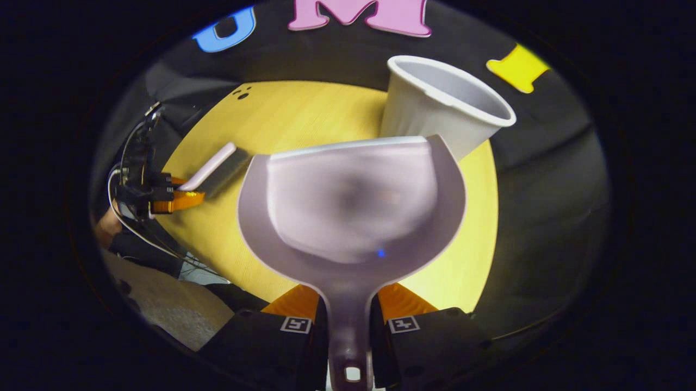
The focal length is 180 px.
Can you tell how far the dustpan at [350, 206] is from the camera? No need to be exact. -> 0.17 meters
If I'm looking through this camera, how far away is the point at [254, 127]? No need to be exact. -> 0.37 meters
Give me the depth of the point at [276, 279]. No need to be exact. -> 0.26 meters
What depth would a depth sensor at the camera report for the desktop at [288, 117]? No need to be exact. -> 0.38 meters
If I'm looking through this camera, how far away is the point at [279, 314]? No need to be exact. -> 0.08 meters
